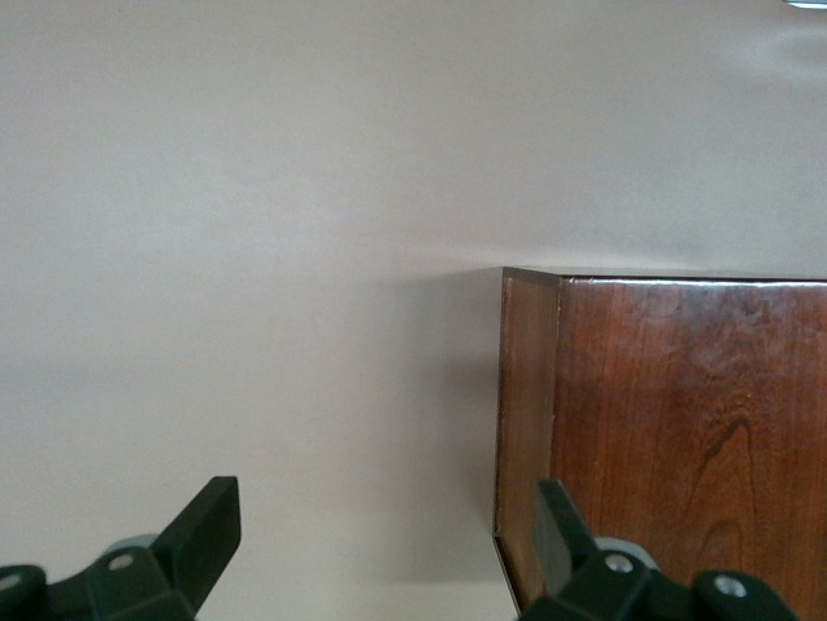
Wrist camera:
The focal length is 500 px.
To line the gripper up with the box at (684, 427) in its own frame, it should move 22.7 centimeters right and 4.9 centimeters down.
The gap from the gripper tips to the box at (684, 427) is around 33.2 centimeters.
